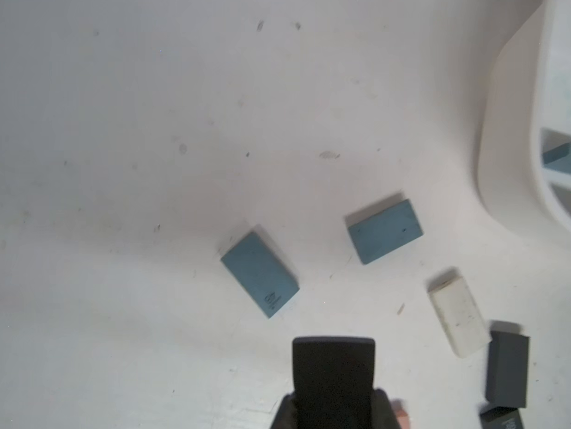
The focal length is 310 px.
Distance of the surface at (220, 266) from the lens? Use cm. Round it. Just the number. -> 20
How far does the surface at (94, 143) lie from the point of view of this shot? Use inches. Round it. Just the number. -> 8
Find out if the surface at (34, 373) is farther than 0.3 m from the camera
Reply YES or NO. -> NO
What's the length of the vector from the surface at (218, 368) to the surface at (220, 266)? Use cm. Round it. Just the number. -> 6
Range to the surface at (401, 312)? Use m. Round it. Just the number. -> 0.19
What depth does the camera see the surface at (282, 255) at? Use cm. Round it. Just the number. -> 20
